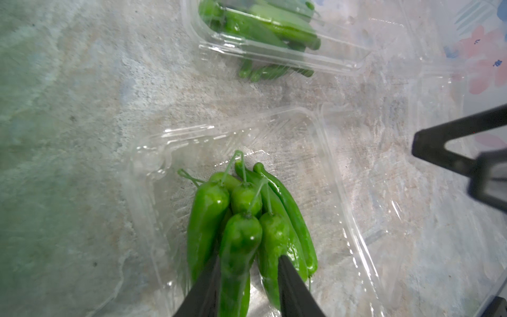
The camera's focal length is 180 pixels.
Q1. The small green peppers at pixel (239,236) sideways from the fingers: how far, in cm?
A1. left: 0.6

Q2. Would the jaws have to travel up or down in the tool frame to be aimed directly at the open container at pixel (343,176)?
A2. down

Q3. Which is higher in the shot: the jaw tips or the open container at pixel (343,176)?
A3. the open container at pixel (343,176)

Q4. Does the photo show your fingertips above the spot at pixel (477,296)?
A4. yes

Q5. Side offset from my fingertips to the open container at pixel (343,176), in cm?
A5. right: 11.4

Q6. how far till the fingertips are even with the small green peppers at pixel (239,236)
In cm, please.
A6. 1.0

